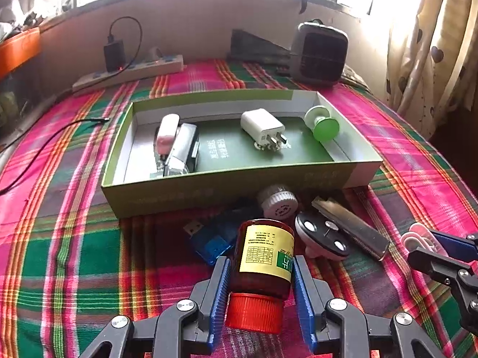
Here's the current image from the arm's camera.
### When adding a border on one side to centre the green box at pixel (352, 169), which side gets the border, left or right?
right

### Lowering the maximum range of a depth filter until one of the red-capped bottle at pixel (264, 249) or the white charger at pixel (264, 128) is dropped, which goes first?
the white charger

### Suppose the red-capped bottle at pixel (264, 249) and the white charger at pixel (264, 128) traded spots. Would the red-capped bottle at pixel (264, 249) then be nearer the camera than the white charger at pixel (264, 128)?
no

